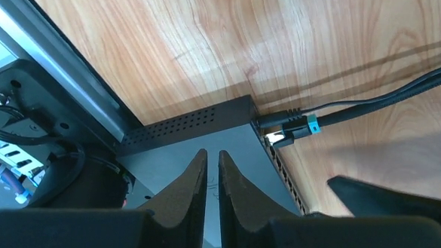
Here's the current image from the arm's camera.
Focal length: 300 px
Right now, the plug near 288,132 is 6.2 cm from the gripper tips.
